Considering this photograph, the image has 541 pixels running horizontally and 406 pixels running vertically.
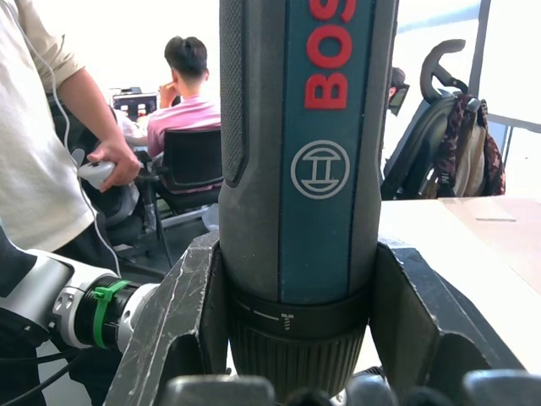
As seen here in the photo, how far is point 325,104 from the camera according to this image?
0.199 ft

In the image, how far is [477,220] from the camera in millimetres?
552

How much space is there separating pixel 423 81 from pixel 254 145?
0.937 meters

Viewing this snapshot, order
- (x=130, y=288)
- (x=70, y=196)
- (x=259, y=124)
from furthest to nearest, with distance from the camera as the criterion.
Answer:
1. (x=70, y=196)
2. (x=130, y=288)
3. (x=259, y=124)

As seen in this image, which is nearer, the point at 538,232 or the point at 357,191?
the point at 357,191

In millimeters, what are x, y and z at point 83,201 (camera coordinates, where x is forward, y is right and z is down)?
(688, -395, 1)

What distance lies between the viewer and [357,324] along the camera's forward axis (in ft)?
0.257

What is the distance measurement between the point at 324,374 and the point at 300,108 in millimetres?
63

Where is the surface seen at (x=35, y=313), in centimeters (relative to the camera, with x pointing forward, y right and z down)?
(24.2, -17.5, 8.3)

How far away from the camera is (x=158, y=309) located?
6.2 cm

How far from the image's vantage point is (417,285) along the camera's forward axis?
0.064 meters

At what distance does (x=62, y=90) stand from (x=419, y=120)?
0.834m

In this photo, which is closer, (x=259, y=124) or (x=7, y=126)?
(x=259, y=124)

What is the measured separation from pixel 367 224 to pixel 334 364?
37mm

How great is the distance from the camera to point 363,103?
62 mm

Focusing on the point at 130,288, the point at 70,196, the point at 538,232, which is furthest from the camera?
the point at 70,196

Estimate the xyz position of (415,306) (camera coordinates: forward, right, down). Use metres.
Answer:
(0.062, 0.027, 0.020)

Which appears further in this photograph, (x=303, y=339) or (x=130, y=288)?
(x=130, y=288)

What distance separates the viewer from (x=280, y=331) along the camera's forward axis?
75 mm

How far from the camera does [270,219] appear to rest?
0.067m

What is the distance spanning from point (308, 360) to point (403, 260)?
0.108 feet

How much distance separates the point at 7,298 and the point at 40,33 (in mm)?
570

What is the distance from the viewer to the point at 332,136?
62 millimetres
